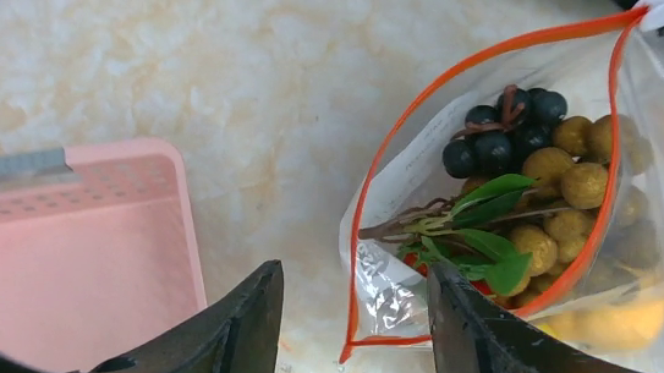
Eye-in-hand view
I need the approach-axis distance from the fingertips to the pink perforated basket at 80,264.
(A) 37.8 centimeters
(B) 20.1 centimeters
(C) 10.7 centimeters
(C) 10.7 centimeters
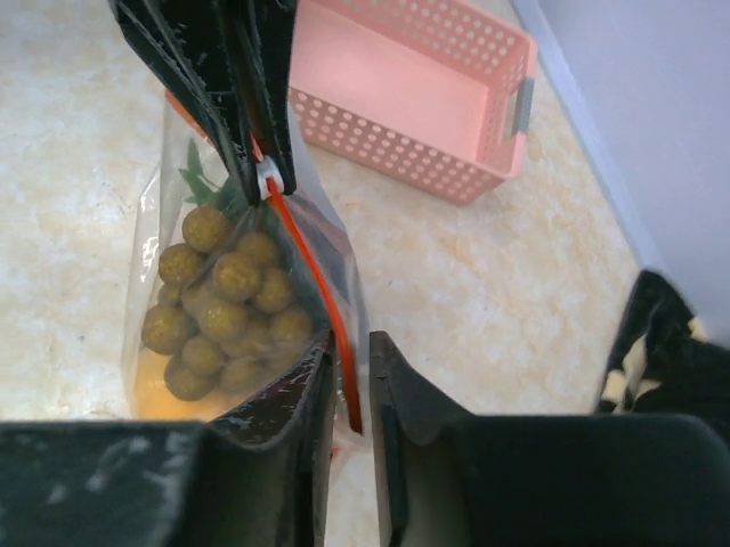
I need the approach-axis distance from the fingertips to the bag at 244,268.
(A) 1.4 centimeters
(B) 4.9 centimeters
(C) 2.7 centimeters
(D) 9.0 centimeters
(B) 4.9 centimeters
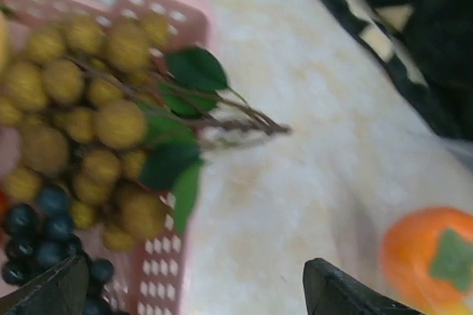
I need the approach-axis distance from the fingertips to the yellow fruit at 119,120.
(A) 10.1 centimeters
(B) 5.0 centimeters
(A) 10.1 centimeters
